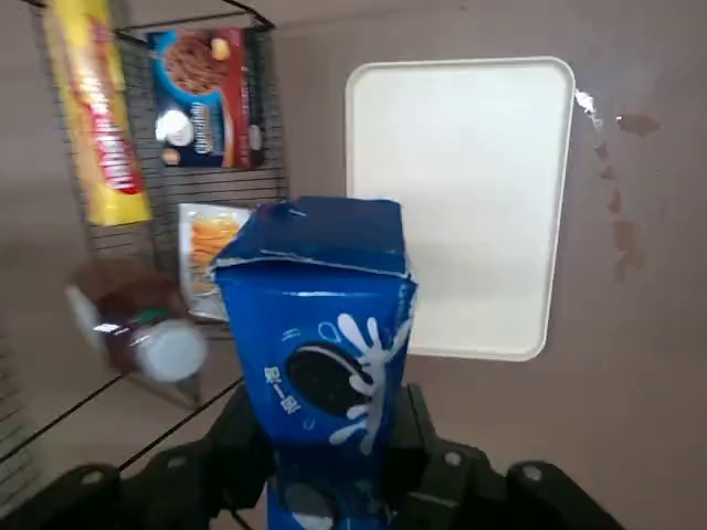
In camera coordinates, the spot at pixel <594, 308> has a depth of 21.5 inches.
Going straight from the spot at pixel <554, 22> to the spot at pixel <584, 189> covers 7.5 inches.
The z-distance from the camera to the spot at pixel <666, 472> is 23.1 inches.
From the lens, the spot at pixel <554, 22> is about 18.6 inches away.
